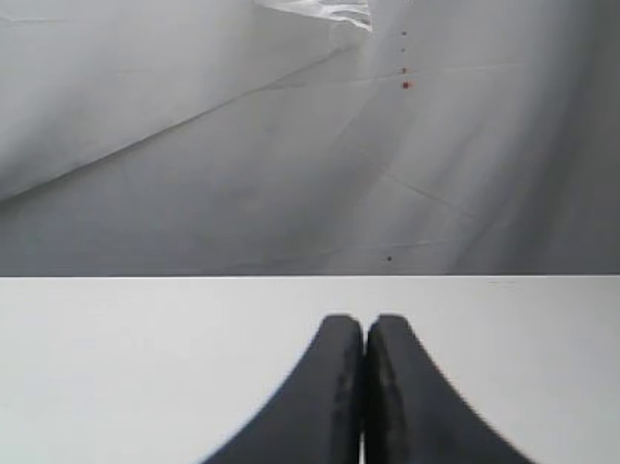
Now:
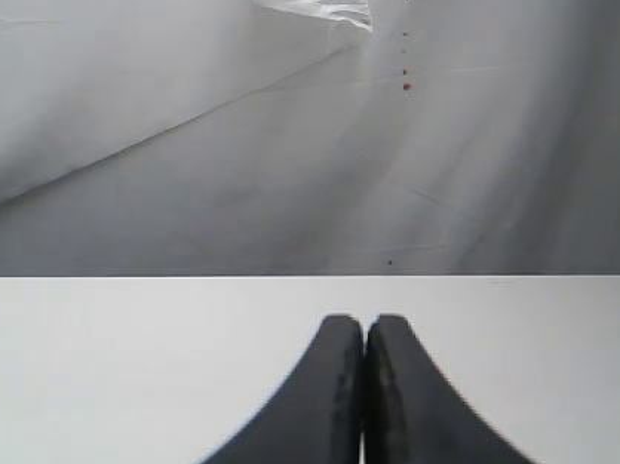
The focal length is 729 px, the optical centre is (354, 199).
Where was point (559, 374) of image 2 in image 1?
[557, 374]
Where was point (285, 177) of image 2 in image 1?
[286, 175]
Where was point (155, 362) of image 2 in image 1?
[155, 361]
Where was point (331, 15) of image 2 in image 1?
[332, 15]
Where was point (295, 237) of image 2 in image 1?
[296, 236]
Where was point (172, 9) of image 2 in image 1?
[173, 8]
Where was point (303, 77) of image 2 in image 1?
[303, 77]
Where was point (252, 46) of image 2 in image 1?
[253, 45]
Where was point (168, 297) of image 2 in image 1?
[169, 296]
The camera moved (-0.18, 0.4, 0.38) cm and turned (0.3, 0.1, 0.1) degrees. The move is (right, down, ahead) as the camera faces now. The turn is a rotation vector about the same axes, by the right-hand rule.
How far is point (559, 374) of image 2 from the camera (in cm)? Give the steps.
In image 1: (557, 374)
Lens distortion: small
Corrected for the turn = (557, 374) rotated by (-0.3, -0.1, -0.1) degrees = (556, 378)
Disparity in y = 378 - 374 = 4 px, too small to triangulate
Depth by eye ≈ 55.0 cm
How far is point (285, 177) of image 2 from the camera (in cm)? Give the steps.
In image 1: (286, 175)
Lens distortion: small
Corrected for the turn = (286, 175) rotated by (-0.3, -0.1, -0.1) degrees = (285, 179)
Disparity in y = 179 - 177 = 2 px, too small to triangulate
Depth by eye ≈ 97.9 cm
